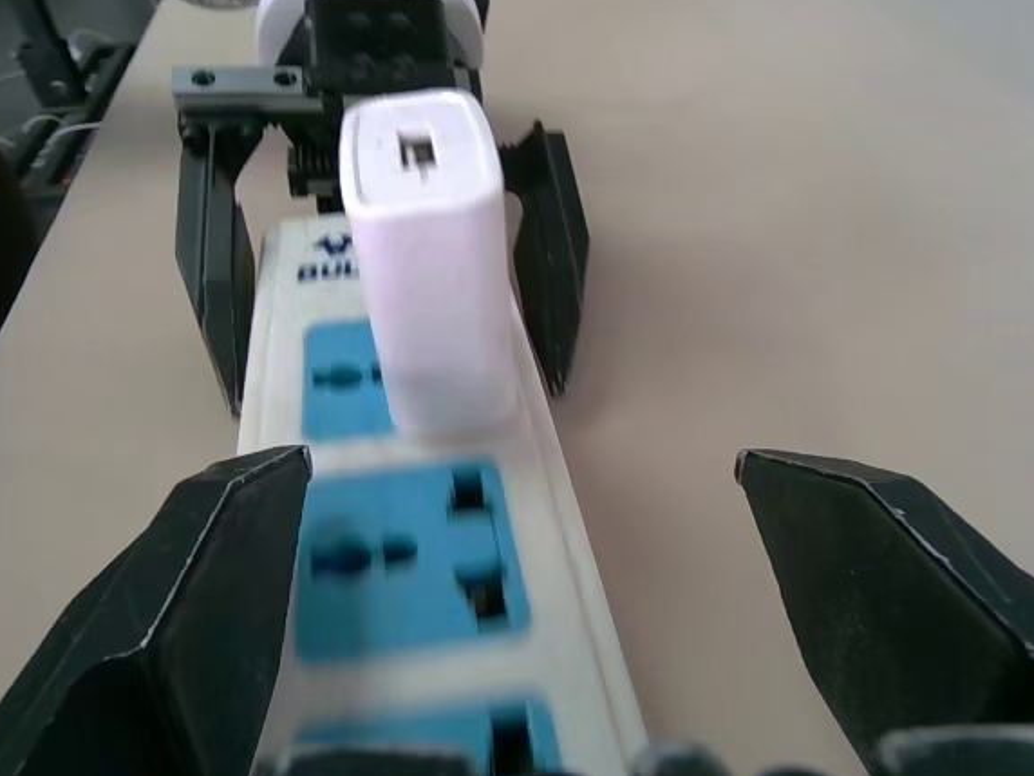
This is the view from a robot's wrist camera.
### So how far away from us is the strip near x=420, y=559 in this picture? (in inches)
4.5 inches

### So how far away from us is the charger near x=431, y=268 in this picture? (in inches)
4.2 inches

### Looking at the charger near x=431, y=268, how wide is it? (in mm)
23 millimetres

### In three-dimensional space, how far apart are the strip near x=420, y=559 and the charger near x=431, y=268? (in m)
0.045 metres

